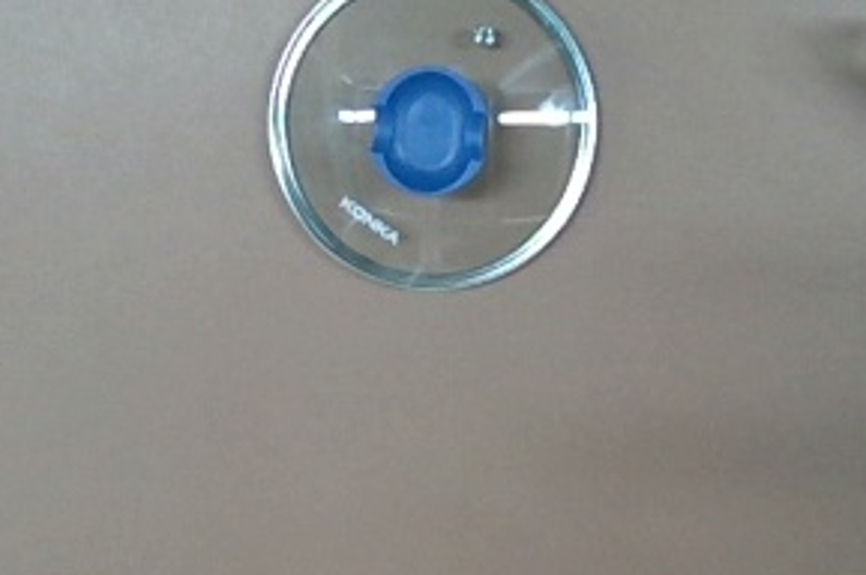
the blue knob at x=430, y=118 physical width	5.4cm.
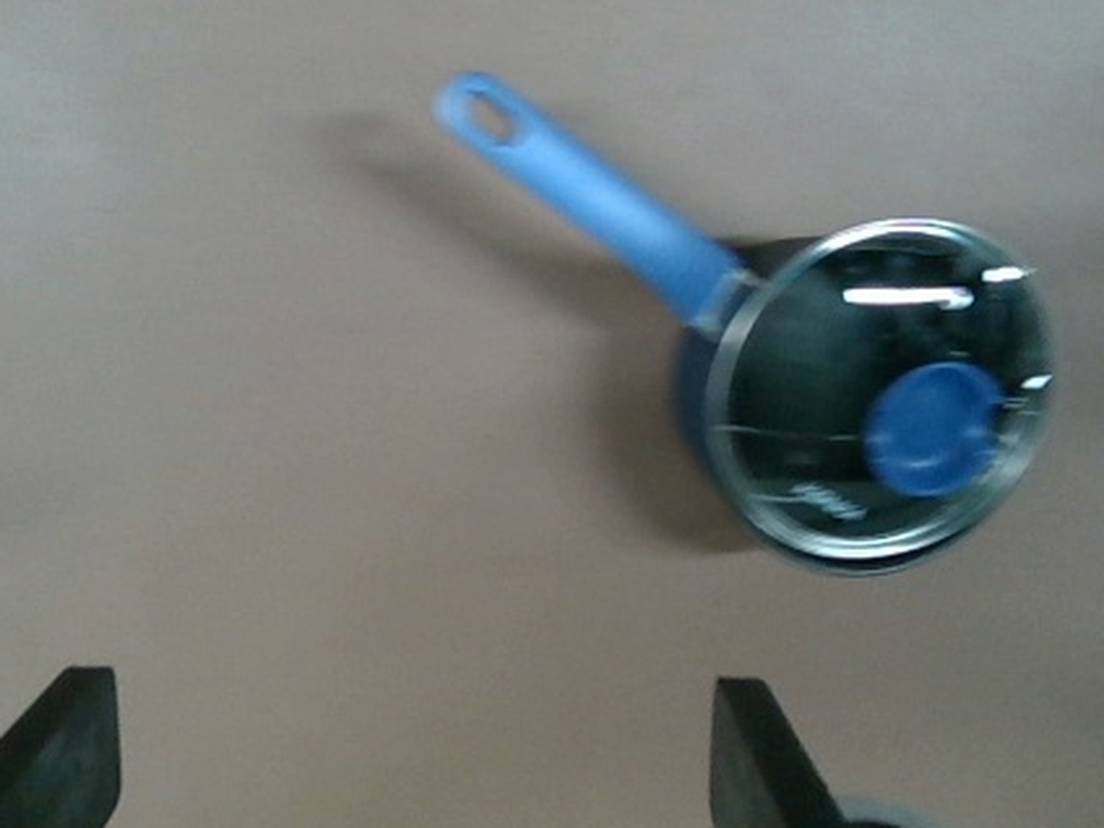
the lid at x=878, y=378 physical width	17.0cm.
